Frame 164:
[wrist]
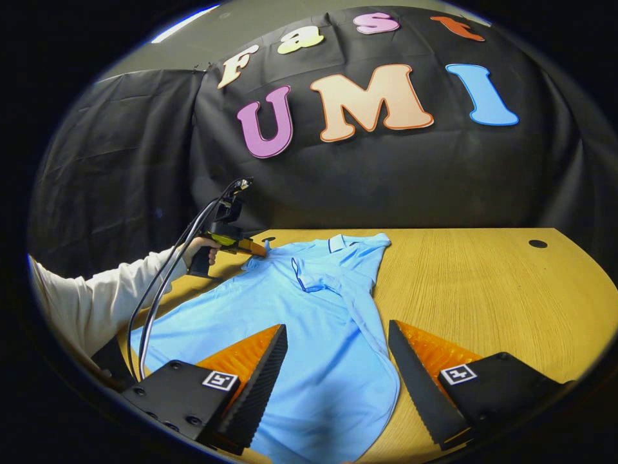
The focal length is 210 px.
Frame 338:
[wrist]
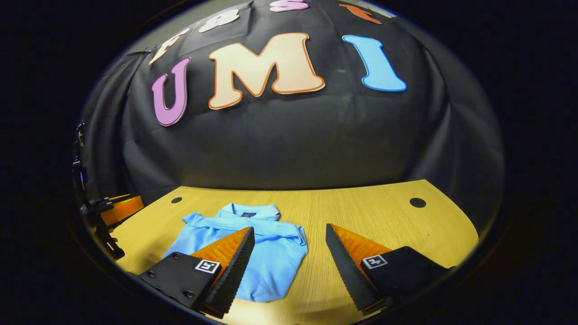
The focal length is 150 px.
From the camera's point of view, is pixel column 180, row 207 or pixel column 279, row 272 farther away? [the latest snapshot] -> Pixel column 180, row 207.
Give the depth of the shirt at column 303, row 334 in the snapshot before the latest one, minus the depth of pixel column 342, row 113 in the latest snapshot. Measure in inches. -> -5.0 in.
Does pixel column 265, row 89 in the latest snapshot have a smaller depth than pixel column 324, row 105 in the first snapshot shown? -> Yes.
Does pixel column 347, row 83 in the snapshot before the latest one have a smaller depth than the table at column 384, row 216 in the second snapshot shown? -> No.
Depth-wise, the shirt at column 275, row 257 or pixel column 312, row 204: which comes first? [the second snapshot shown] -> The shirt at column 275, row 257.
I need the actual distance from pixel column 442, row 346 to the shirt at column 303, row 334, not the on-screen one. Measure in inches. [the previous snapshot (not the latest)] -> 7.6 in.
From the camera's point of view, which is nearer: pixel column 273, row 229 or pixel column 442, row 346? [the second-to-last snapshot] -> Pixel column 442, row 346.
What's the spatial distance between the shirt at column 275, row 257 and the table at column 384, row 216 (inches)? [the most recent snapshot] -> 10.5 in.
